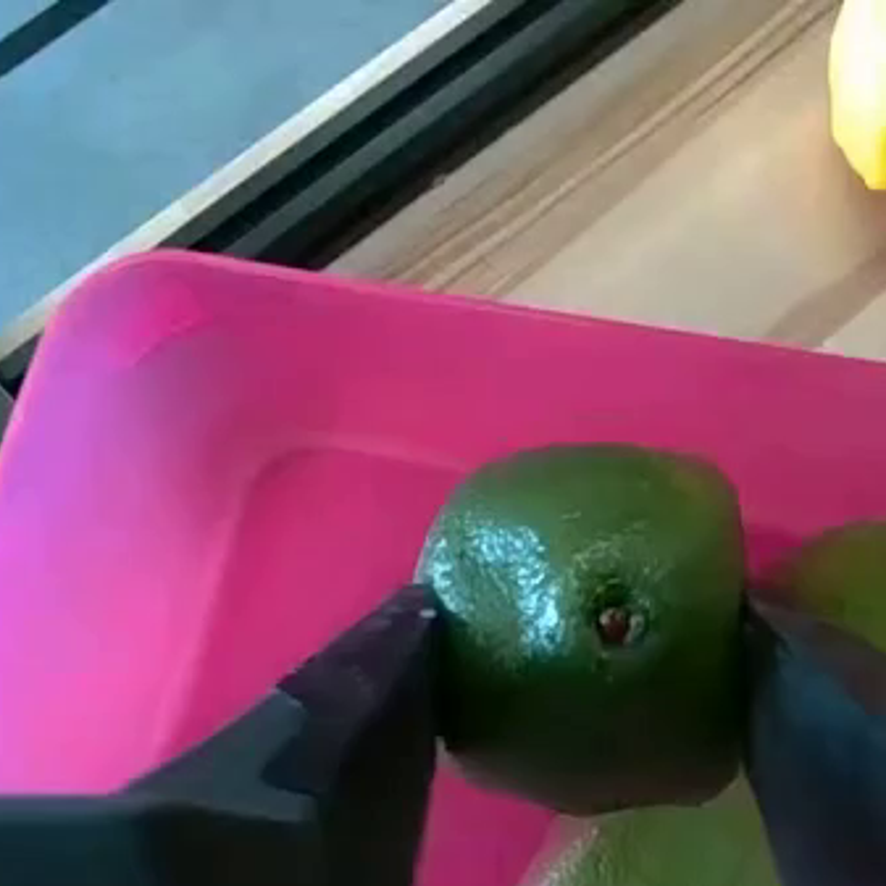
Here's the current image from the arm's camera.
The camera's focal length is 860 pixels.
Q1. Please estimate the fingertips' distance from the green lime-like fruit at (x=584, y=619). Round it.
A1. 0.02 meters.

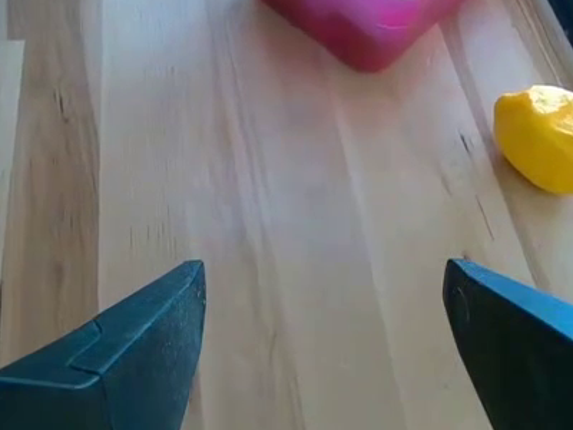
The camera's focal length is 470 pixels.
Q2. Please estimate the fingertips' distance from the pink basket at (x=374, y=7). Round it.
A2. 0.18 meters.

